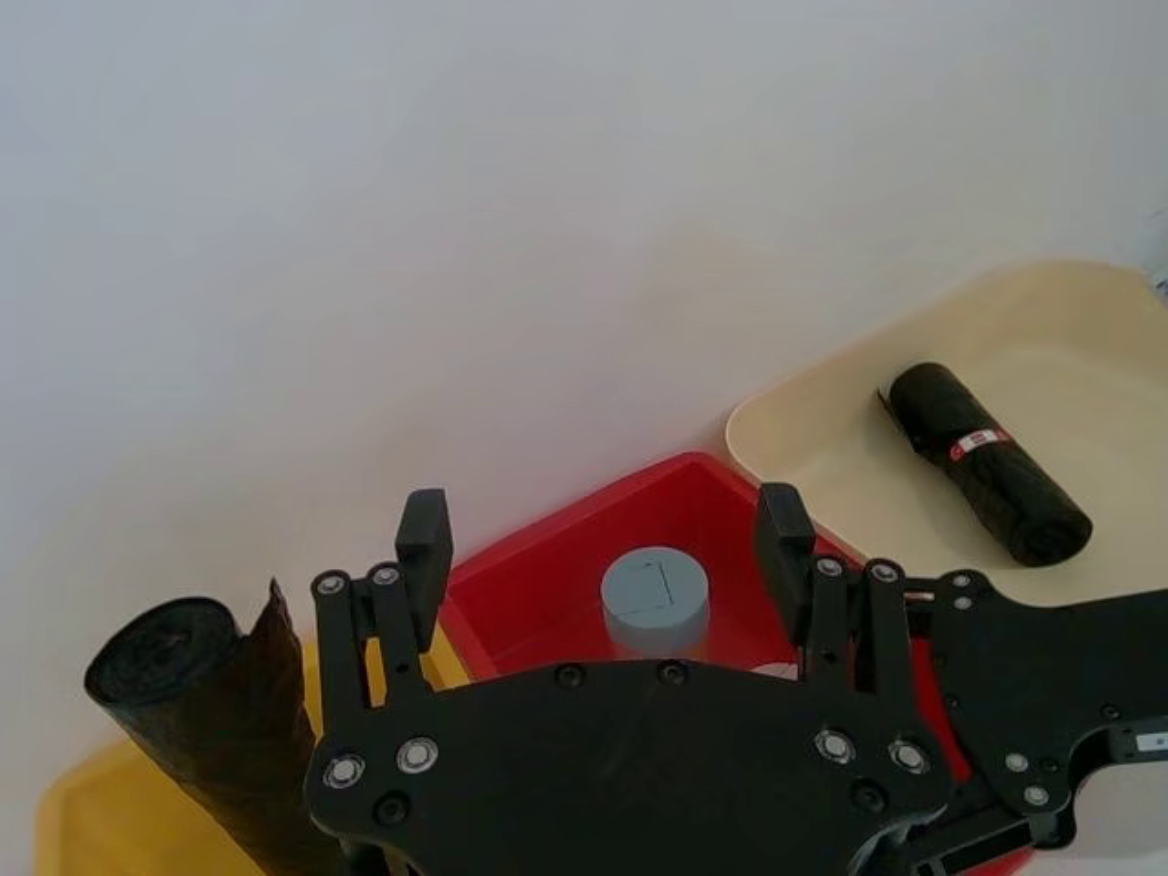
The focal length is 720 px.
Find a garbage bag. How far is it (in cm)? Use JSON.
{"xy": [984, 462], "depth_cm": 43.5}
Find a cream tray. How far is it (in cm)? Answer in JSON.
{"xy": [1095, 311], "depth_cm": 53.2}
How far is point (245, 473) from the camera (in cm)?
32.0
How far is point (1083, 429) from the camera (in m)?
0.50
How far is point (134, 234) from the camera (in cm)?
26.3
